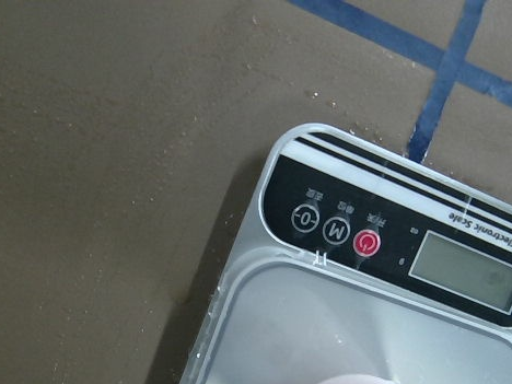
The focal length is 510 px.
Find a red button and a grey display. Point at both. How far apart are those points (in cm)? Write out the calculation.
Red button: at (368, 242), depth ≈ 21.9 cm
Grey display: at (467, 272), depth ≈ 22.7 cm
Offset in the image plane ≈ 4.8 cm
Depth offset = 22.7 − 21.9 = 0.8 cm
Distance = √(offset in the image plane² + depth offset²) = √(4.8² + 0.8²) = 4.9 cm
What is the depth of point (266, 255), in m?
0.213
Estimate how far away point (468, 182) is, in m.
0.242
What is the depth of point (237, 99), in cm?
22.1
